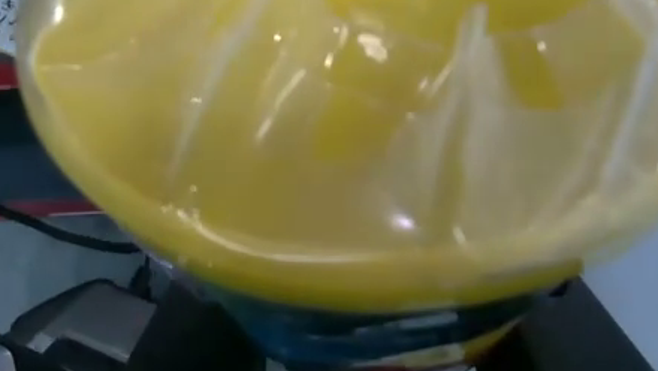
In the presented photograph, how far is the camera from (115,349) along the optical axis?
0.793m

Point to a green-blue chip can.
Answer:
(352, 121)

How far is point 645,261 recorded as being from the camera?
1.087 meters

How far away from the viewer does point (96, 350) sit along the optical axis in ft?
2.592

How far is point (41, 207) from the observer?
1.012 metres

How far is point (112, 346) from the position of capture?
79.2 centimetres

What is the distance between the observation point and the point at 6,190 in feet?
3.306

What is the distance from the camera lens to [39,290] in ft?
3.444

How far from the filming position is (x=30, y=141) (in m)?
1.032
